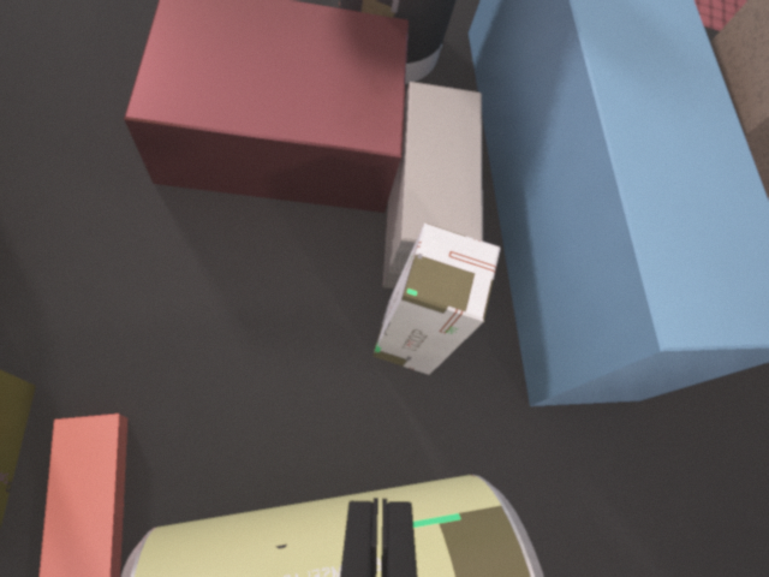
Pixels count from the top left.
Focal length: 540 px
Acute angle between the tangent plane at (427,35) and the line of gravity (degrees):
0°
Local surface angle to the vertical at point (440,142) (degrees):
90°
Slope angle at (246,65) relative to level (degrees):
0°
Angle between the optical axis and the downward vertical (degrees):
23°
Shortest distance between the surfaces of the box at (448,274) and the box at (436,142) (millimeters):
6 millimeters
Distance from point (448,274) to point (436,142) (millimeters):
74 millimeters
